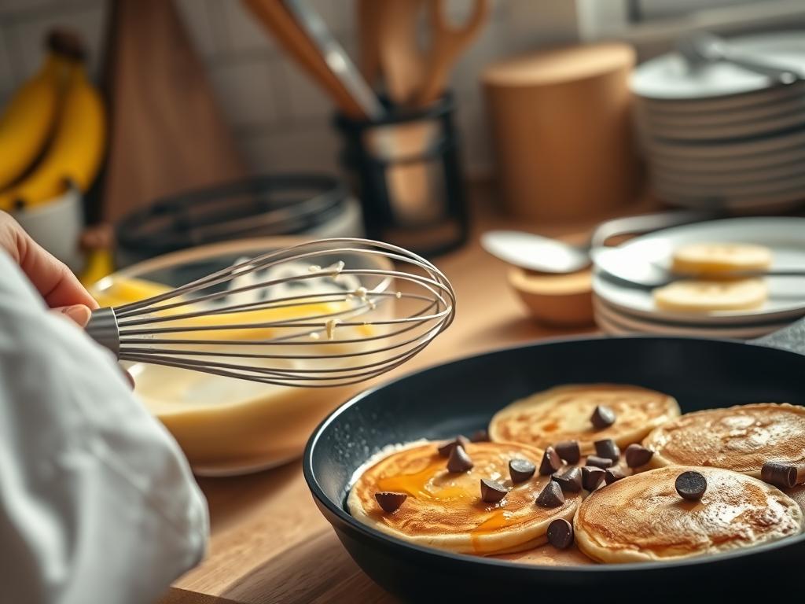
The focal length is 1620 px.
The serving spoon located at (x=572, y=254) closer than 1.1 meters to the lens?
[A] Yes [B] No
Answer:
[B]
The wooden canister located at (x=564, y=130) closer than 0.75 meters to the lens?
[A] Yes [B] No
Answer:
[B]
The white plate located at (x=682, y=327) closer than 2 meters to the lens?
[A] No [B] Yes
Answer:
[B]
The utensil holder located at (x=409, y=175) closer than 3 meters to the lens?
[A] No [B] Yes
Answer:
[B]
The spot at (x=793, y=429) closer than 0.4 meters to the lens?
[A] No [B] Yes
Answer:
[A]
